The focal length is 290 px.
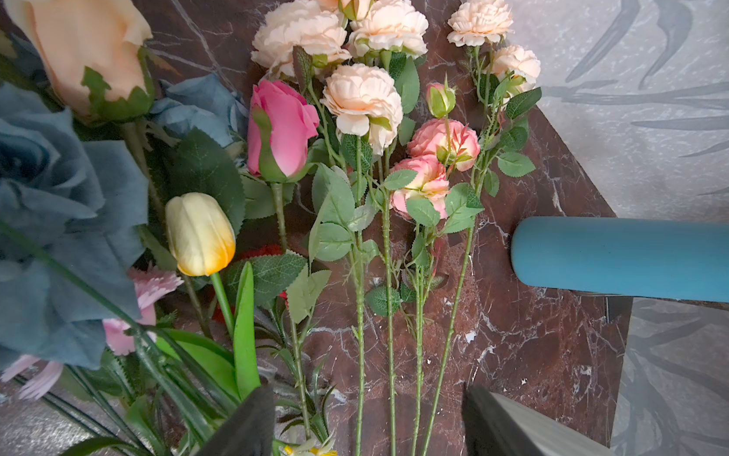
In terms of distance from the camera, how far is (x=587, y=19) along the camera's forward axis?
0.38m

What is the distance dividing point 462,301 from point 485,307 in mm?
51

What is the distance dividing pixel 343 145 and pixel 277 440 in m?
0.23

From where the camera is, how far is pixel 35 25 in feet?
0.40

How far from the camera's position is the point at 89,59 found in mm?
127

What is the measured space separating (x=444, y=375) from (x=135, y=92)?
38.7 centimetres

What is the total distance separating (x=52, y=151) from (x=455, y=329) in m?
0.39

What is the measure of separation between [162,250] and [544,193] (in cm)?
54.1

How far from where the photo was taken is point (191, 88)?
0.17m

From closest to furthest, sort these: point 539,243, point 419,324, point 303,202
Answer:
point 303,202
point 419,324
point 539,243

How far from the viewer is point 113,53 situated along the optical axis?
0.433 ft

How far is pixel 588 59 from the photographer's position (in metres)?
0.42

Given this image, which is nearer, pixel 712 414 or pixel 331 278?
pixel 331 278

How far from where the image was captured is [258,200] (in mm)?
209

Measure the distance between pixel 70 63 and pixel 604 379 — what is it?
89.8 centimetres

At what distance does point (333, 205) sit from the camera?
0.842ft

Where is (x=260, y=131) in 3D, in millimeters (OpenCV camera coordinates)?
(-64, -55, 183)

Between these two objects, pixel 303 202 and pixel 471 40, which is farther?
pixel 471 40

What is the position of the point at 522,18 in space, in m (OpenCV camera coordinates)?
(0.217, -0.269, 0.405)

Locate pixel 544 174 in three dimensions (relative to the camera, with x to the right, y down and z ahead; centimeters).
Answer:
(30.7, -8.5, 49.6)

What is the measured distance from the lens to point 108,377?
16.8 cm

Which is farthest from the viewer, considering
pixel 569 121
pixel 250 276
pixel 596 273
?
pixel 569 121

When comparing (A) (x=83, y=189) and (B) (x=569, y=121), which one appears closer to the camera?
(A) (x=83, y=189)
